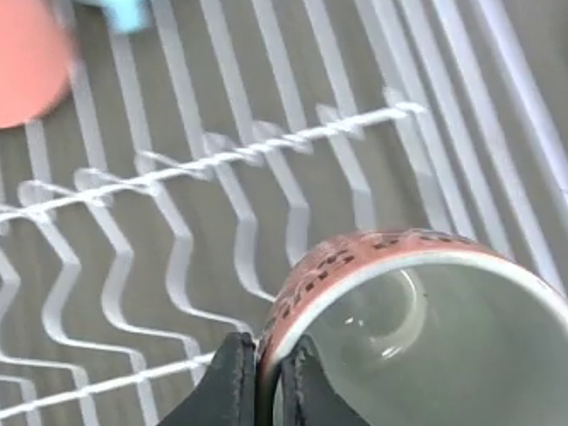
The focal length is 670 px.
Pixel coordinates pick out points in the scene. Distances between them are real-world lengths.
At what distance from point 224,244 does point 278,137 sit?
7.4 centimetres

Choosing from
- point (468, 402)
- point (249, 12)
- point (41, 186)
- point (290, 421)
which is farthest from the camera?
point (249, 12)

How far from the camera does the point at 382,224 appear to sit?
395mm

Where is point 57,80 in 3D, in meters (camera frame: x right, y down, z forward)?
(-0.132, -0.076, 0.390)

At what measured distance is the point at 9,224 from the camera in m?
0.39

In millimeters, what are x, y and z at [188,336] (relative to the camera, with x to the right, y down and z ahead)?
(-54, 70, 369)

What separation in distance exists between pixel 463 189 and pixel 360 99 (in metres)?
0.08

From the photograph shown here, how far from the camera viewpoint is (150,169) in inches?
15.65

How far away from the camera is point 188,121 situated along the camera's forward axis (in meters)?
0.41

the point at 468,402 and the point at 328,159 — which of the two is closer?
the point at 468,402

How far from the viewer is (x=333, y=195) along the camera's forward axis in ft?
1.31

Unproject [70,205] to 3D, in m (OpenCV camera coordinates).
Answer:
(-0.126, -0.004, 0.391)

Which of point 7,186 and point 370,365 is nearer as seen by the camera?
point 370,365

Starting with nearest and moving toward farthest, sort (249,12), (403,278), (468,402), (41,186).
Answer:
(468,402) < (403,278) < (41,186) < (249,12)

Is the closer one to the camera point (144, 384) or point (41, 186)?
point (144, 384)

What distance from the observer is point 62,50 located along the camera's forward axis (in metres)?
0.39

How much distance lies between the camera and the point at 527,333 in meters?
0.14

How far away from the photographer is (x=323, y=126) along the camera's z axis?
410 mm

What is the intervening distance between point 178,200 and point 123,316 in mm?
75

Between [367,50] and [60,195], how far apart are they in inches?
8.26

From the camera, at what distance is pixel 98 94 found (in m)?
0.41

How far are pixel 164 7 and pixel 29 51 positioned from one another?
4.11 inches

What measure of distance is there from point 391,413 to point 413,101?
27.0cm
